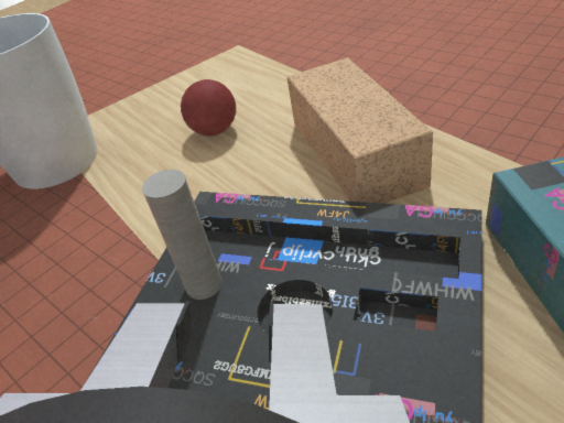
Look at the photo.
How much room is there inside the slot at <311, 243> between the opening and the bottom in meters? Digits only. 0.012
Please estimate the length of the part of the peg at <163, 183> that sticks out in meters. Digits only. 0.068
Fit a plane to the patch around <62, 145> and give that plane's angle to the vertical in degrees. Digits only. 7
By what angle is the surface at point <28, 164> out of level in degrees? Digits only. 83
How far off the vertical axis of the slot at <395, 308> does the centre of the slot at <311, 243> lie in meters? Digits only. 0.061
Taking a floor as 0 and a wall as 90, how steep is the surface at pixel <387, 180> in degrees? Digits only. 90
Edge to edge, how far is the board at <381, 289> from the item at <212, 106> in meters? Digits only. 0.073
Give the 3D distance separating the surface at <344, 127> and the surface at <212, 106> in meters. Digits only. 0.114
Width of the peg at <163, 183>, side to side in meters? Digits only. 0.019
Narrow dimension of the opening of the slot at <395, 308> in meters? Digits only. 0.019
